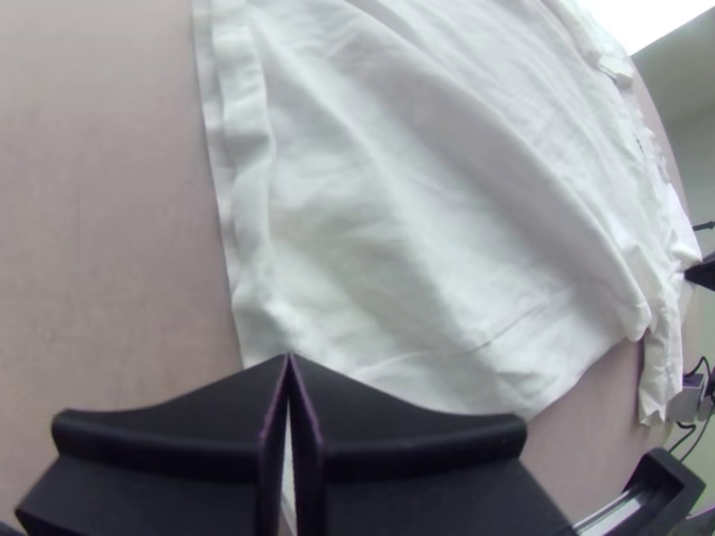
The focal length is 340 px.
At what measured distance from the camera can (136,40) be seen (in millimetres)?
114

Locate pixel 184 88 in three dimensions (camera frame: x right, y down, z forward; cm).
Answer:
(-7.1, -8.0, 12.1)

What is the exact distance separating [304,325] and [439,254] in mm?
68

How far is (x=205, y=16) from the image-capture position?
0.126m

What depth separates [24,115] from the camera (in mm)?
89

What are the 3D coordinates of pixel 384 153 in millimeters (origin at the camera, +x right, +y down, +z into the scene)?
(14, -51, 149)

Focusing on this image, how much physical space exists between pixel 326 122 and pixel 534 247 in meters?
0.134

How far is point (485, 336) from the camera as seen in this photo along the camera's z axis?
149 mm

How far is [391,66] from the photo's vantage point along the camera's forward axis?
0.529ft

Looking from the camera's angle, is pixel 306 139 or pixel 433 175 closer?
pixel 306 139

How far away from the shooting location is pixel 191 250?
4.53 inches

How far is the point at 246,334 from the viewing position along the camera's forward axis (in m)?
0.117

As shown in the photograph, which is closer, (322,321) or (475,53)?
(322,321)

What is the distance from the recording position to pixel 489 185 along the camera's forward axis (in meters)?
0.173

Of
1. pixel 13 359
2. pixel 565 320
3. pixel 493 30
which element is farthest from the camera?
pixel 493 30

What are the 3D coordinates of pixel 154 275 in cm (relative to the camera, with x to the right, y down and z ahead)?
(-7.3, 0.3, 10.9)

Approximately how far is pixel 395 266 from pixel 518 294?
82 millimetres

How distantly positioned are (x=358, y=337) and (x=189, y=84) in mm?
131

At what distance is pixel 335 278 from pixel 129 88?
124 millimetres

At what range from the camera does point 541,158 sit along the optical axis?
7.80 inches

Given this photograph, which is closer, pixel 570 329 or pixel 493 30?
pixel 570 329

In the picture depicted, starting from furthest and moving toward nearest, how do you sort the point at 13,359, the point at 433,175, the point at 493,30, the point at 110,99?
1. the point at 493,30
2. the point at 433,175
3. the point at 110,99
4. the point at 13,359

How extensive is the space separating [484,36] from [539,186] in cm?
12.4
